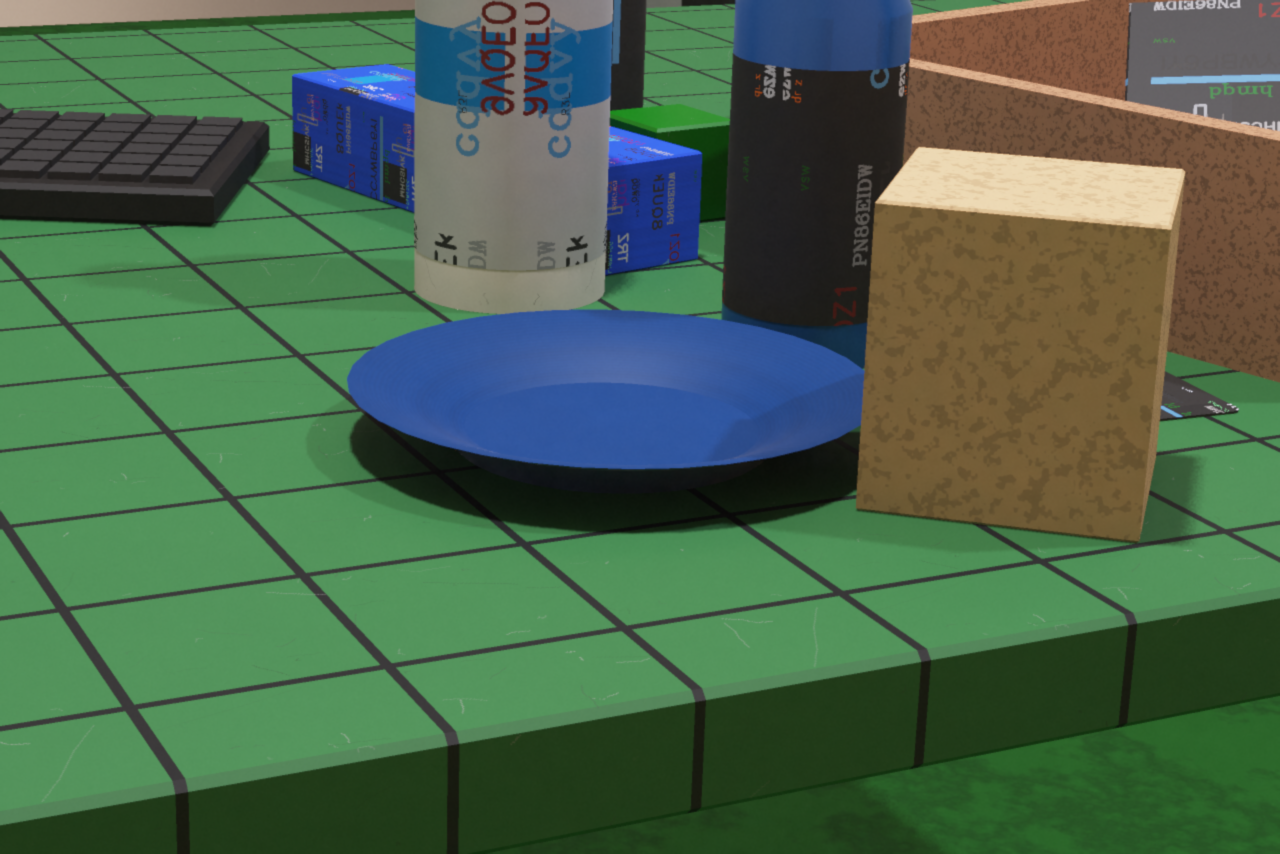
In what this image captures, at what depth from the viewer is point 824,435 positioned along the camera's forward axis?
2.174 ft

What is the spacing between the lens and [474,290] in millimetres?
825

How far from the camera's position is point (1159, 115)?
79.6 cm

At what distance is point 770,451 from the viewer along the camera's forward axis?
65.3 centimetres

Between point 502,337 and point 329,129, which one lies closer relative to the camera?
point 502,337

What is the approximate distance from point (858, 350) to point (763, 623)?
0.688 feet

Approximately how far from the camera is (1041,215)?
0.62 metres

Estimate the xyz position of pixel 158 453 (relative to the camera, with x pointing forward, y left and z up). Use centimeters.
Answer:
(68.2, 13.1, -0.7)

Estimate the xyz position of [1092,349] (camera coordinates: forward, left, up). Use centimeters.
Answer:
(62.8, -11.4, 1.9)

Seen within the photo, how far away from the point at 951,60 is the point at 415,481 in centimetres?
39.3

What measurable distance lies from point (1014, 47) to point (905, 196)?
15.27 inches

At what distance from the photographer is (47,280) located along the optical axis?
33.34 inches

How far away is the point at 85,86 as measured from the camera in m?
1.17

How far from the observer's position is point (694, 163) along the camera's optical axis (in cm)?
88.8

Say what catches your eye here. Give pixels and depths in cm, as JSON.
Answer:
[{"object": "box", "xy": [1018, 341], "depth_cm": 63.2}]

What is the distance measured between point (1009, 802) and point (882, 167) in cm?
126.0

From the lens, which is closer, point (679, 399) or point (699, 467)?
point (699, 467)

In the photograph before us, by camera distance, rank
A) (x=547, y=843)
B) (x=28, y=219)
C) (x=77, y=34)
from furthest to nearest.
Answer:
(x=547, y=843)
(x=77, y=34)
(x=28, y=219)
